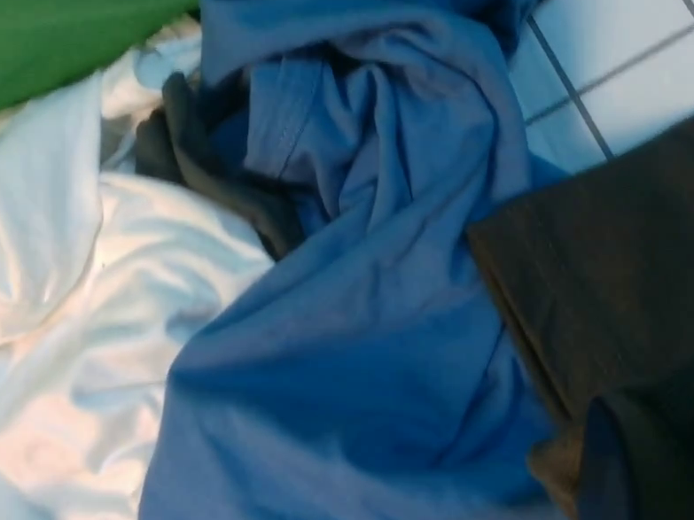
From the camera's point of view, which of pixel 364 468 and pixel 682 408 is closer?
pixel 682 408

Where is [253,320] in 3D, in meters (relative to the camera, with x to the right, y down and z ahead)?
(-0.028, 0.018, 0.236)

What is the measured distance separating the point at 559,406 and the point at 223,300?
4.21 inches

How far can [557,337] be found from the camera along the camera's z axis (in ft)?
0.779

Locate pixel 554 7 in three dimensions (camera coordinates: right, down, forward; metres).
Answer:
(0.074, -0.090, 0.285)

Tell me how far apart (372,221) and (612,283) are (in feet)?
0.246

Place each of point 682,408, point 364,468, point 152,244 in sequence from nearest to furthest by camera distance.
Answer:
1. point 682,408
2. point 364,468
3. point 152,244

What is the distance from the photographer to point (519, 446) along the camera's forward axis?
24.2cm

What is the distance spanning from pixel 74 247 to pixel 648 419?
205 mm

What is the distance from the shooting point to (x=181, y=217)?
0.845 ft

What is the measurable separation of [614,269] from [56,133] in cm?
18.5

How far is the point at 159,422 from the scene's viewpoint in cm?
24.6

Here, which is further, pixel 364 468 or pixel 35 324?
pixel 35 324

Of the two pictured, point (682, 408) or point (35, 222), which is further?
point (35, 222)

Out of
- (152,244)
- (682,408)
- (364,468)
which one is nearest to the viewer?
(682,408)

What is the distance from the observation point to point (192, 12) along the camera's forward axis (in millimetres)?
269

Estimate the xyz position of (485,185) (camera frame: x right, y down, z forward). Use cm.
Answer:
(4.4, -2.4, 25.3)

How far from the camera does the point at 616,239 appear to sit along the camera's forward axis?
24.5cm

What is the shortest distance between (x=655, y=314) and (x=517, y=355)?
43 mm

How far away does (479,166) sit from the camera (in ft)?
0.816

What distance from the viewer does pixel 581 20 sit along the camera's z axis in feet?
0.920

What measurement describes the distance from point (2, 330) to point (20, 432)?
34 mm

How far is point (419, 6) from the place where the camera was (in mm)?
240
